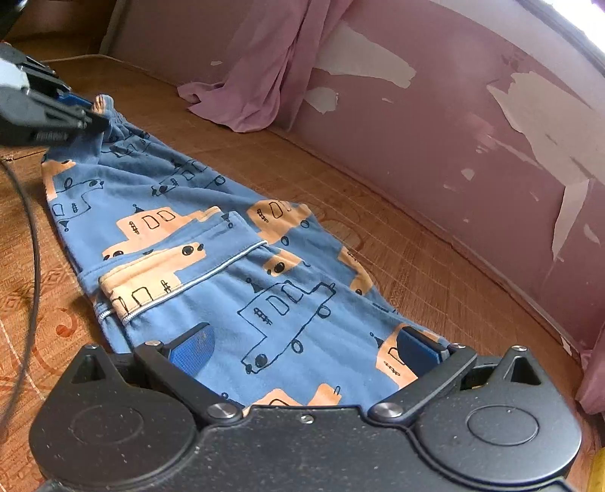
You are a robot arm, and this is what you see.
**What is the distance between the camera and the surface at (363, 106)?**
516 millimeters

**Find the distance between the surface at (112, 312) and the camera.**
124 millimeters

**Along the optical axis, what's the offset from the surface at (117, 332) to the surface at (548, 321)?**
330 millimeters

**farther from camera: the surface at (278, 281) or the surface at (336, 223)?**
the surface at (336, 223)

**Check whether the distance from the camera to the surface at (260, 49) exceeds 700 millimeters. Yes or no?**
no

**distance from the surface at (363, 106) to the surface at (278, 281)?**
479 millimeters

